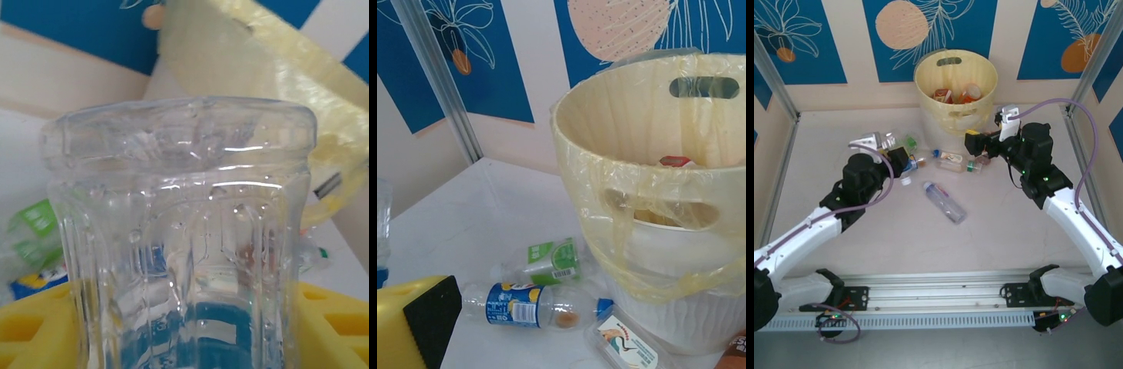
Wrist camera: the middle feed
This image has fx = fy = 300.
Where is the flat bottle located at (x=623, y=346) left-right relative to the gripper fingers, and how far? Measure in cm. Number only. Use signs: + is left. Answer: -2.1
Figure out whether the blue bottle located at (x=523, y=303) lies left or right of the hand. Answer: left
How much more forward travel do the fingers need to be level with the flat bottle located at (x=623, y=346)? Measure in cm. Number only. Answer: 15.5
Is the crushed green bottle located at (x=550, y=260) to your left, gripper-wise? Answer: Yes.
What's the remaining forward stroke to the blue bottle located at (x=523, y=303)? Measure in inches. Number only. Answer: 8.6
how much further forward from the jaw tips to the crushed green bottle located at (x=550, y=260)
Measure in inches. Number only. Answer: 11.4
